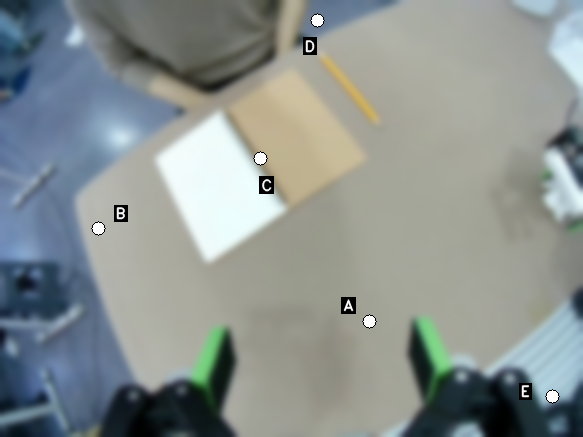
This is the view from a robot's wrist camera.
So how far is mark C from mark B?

12.6 inches

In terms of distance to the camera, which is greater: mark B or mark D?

mark D

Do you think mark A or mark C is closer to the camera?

mark A

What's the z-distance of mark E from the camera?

17.3 inches

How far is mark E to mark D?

76.6 inches

